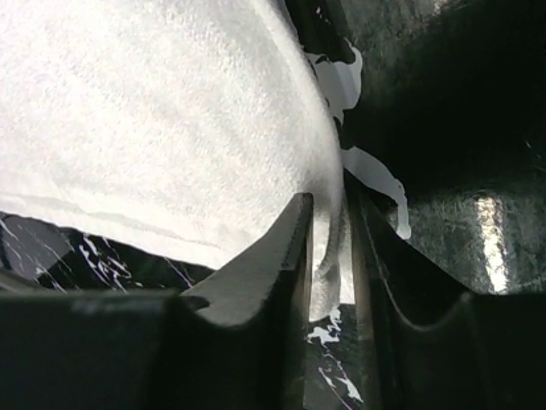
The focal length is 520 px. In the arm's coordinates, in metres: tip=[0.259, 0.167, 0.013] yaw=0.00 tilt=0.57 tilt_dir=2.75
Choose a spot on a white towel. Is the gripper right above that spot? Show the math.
White towel: at (113, 83)
Where the gripper would land: (330, 206)
Gap right in the image ≈ -0.080 m
Gap up in the image ≈ 0.019 m
Image right, in the arm's axes = (cos(yaw), sin(yaw)) = (cos(0.00), sin(0.00)) = (1.000, 0.000)
Image up, in the arm's axes = (-sin(yaw), cos(yaw)) = (0.000, 1.000)
Move = gap right * image right + gap up * image up = -0.080 * (1.000, 0.000) + 0.019 * (0.000, 1.000) = (-0.080, 0.019) m
New position = tip + move = (0.259, 0.167) + (-0.080, 0.019) = (0.179, 0.186) m
Distance to move = sqrt((-0.080)^2 + 0.019^2) = 0.082 m
Lined up (within 0.02 m)? 0.082 >= 0.02, so no
